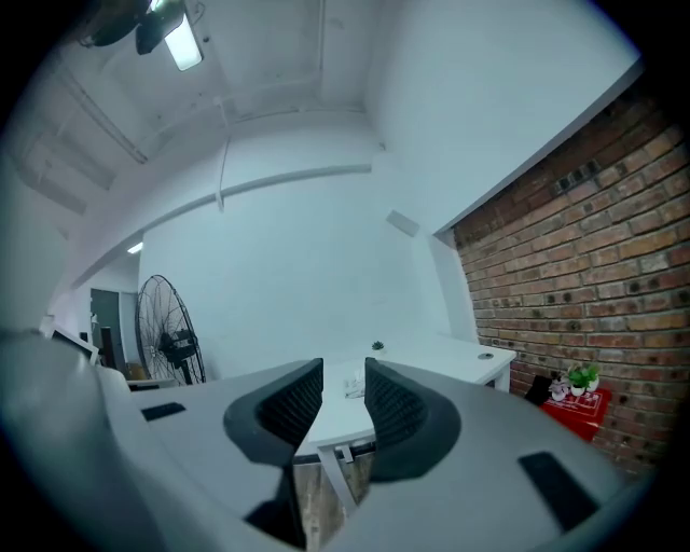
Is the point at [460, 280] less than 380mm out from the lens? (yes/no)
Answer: No
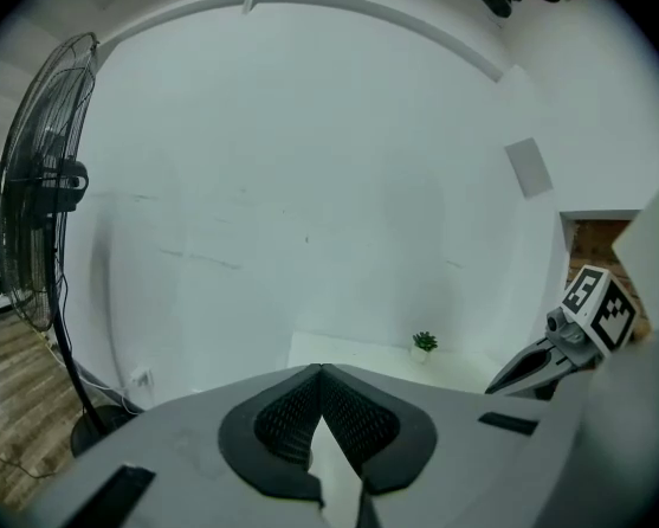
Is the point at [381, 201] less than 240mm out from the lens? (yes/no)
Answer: No
